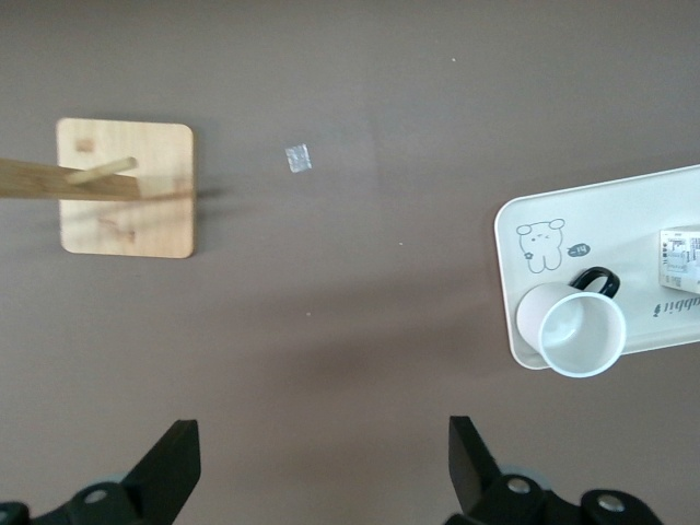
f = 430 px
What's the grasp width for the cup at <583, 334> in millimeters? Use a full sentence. The estimated width of the cup at <583, 334> is 105 mm.
